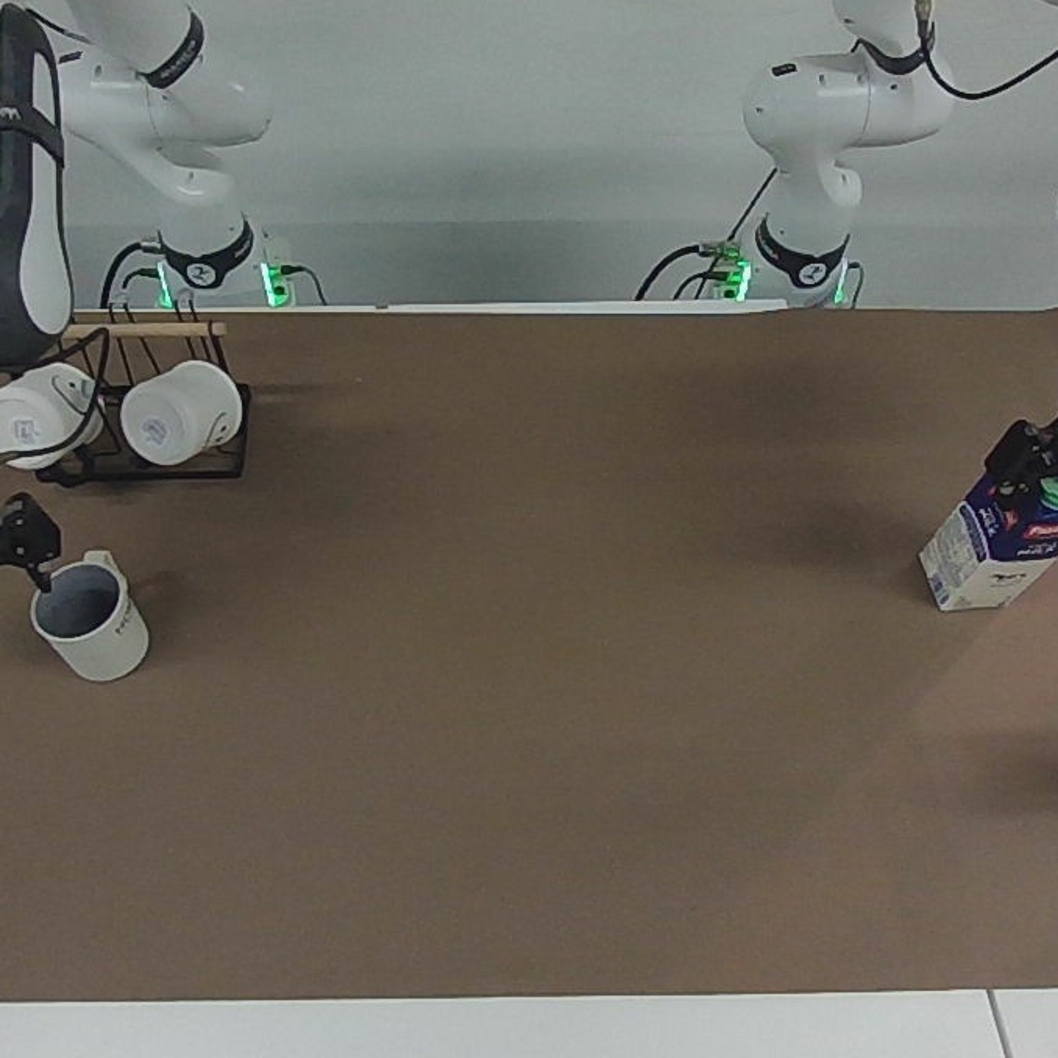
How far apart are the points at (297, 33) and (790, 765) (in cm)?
135.3
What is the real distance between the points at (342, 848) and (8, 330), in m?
0.507
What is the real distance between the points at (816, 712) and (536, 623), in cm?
28.9
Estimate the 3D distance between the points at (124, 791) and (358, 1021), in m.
0.296
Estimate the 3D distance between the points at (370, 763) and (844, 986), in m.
0.448
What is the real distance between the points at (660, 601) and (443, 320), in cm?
48.1
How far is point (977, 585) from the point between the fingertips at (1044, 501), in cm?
11.4
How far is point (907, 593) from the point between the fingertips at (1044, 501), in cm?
18.0
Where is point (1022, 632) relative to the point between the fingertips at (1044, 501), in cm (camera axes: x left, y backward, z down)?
-4.3, -11.7, 13.6
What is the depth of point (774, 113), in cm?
111.4
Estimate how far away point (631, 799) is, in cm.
87.9
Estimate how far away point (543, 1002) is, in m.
0.778
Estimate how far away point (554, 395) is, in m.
1.170
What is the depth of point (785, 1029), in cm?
77.3
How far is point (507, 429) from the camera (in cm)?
113.5
